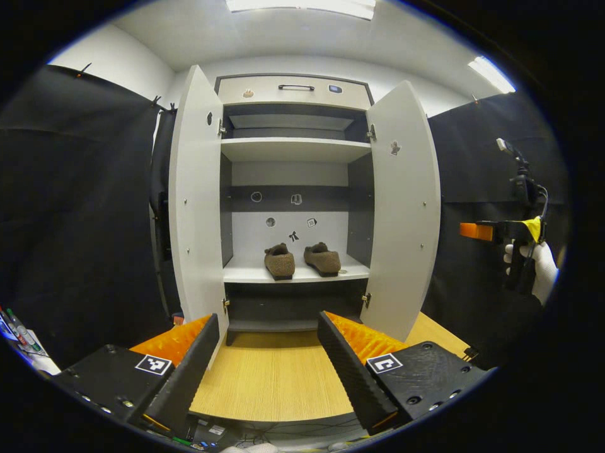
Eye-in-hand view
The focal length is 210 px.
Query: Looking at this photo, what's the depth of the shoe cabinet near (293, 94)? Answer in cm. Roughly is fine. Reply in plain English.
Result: Looking through the camera, the shoe cabinet near (293, 94) is about 52 centimetres away.
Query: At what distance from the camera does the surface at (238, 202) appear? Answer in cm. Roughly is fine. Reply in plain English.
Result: The camera sees the surface at (238, 202) at a depth of 82 centimetres.
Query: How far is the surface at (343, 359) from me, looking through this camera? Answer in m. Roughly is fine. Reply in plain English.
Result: The distance between the lens and the surface at (343, 359) is 0.09 metres.
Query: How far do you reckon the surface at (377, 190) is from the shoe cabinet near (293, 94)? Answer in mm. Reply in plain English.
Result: The surface at (377, 190) and the shoe cabinet near (293, 94) are 438 millimetres apart.
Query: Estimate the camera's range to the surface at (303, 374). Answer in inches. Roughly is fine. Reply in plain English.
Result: Relative to the camera, the surface at (303, 374) sits at a depth of 18 inches.
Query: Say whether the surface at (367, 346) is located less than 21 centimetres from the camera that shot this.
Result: Yes.
